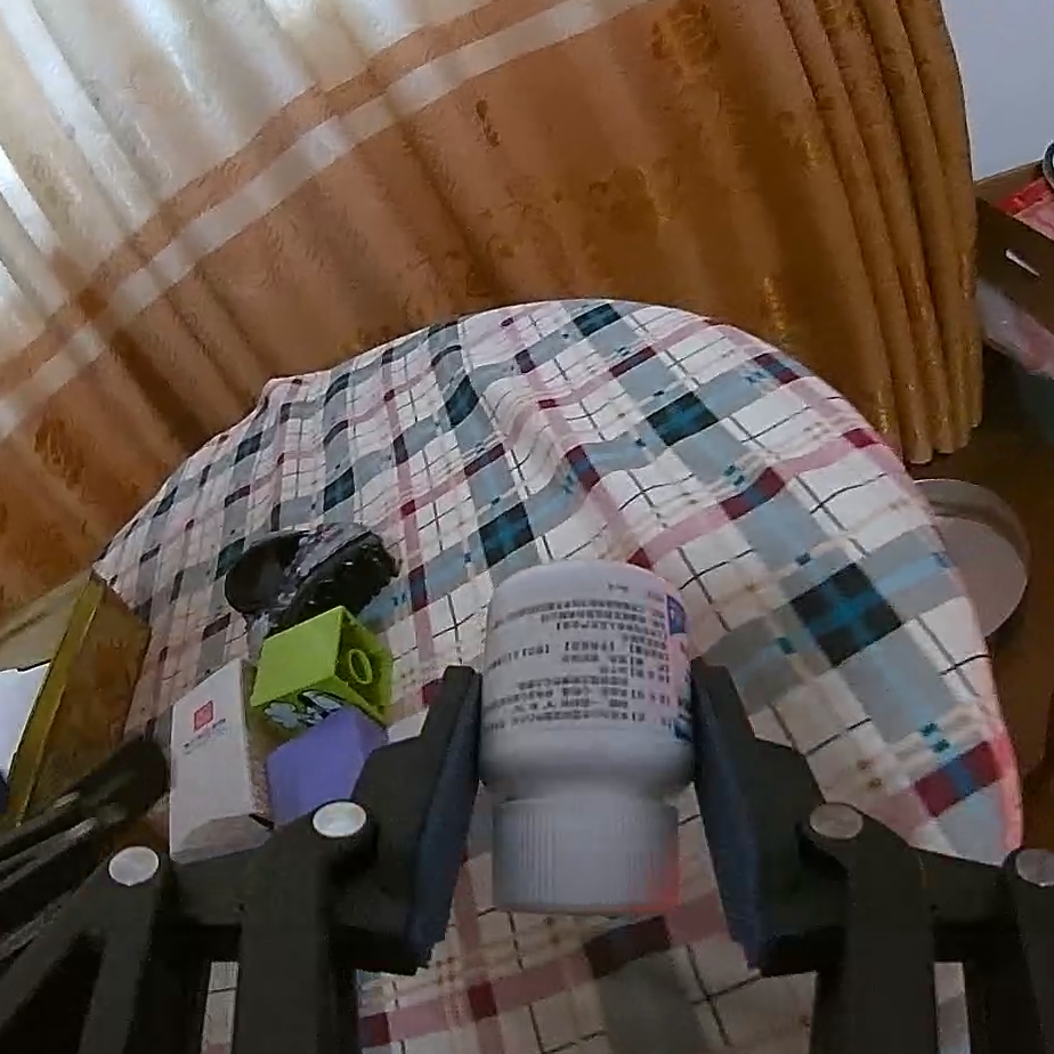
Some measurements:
Q1. Which direction, left or right from the camera's perspective, does the white bottle near (588, 726) travel if someone pushes it directly toward the purple block near (316, 767)?
A1. left

Q2. A tight bounding box around the green block near (322, 658) must grow to also include the white bottle near (588, 726). Which side edge has to be pushed outward, the left or right one?
A2. right

Q3. If they were matching objects, which would take up more pixels in this wrist-camera shot, the green block near (322, 658) or the white bottle near (588, 726)?
A3. the white bottle

Q4. Pushing it away from the image centre, which direction does the green block near (322, 658) go: right or left?
A4. left

Q5. For the purple block near (316, 767) to come late in a sideways sweep across the picture, which side should the sweep start on, left or right?
A5. right

